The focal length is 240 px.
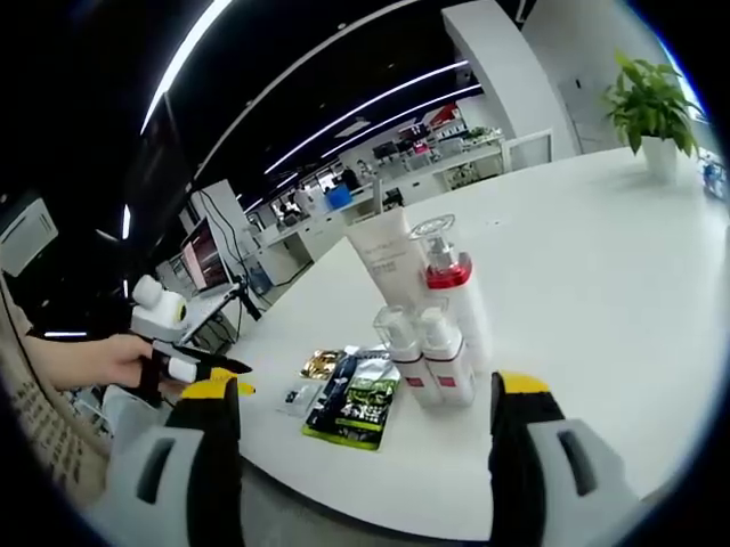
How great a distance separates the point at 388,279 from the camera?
0.720 feet

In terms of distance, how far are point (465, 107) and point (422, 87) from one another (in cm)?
110.4

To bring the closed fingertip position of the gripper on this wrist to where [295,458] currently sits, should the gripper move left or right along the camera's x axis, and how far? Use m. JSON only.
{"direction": "left", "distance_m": 0.091}

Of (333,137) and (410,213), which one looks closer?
(410,213)

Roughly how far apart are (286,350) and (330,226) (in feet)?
8.394

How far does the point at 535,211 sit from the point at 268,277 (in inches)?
157.36

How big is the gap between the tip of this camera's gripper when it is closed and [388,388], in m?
0.160

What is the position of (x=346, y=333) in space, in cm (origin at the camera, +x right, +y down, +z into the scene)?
(-3.1, 11.2, 42.5)

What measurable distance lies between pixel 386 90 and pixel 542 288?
190.73 inches

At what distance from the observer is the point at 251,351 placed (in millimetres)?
530

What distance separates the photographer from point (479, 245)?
47.0 centimetres

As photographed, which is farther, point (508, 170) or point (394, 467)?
point (508, 170)

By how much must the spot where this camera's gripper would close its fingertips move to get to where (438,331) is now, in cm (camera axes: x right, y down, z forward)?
(4.3, -1.3, 3.5)

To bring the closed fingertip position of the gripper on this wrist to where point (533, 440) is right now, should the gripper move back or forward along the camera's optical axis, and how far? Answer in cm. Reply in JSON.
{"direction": "back", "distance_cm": 8.2}

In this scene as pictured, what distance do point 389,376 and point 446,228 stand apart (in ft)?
0.653

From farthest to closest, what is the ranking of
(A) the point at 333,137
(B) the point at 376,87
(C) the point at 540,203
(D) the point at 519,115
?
(A) the point at 333,137, (B) the point at 376,87, (D) the point at 519,115, (C) the point at 540,203

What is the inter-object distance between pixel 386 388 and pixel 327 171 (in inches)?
227.42

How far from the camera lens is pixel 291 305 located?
0.689 meters

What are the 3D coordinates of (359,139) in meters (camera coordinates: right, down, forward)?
(-0.083, -3.170, 5.119)

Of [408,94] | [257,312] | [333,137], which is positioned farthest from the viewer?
[333,137]

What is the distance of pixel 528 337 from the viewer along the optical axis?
0.722 feet

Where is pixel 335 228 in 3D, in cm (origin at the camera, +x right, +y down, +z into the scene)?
(-33.4, -53.0, 288.0)

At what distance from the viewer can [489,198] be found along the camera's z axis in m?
0.707

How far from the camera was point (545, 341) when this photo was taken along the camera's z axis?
0.659ft

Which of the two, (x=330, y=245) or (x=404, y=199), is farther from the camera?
(x=330, y=245)

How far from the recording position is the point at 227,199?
4073 mm

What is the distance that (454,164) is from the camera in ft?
7.369
